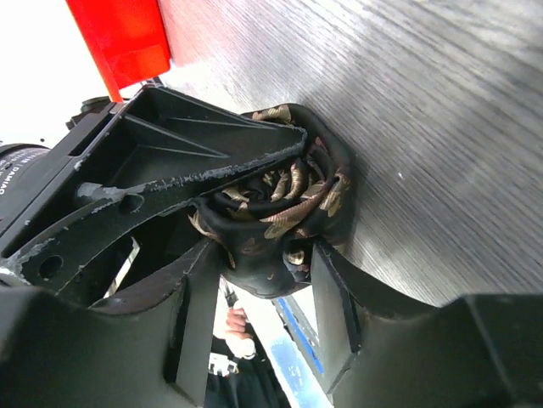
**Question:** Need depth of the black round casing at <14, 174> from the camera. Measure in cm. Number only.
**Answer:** 14.0

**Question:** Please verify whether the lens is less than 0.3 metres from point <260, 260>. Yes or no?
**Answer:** yes

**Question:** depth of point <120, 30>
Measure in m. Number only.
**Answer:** 0.317

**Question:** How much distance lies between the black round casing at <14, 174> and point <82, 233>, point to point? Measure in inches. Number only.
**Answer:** 2.2

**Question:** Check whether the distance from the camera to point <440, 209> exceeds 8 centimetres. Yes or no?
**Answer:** yes

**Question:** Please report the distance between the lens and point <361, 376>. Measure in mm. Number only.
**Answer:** 72

